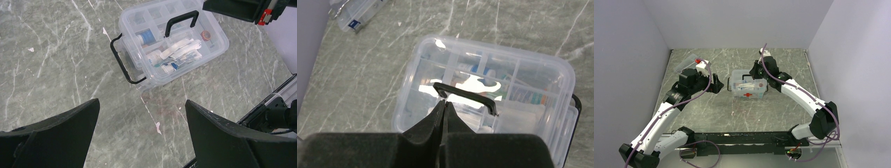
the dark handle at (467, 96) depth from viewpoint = 187 mm
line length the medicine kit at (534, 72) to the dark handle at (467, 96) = 84 mm
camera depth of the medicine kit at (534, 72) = 194 mm
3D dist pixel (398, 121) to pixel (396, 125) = 8 mm
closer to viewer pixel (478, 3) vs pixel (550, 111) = Pixel (550, 111)
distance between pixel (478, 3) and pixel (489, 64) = 222 mm
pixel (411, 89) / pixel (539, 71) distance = 178 mm
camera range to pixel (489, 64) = 217 mm
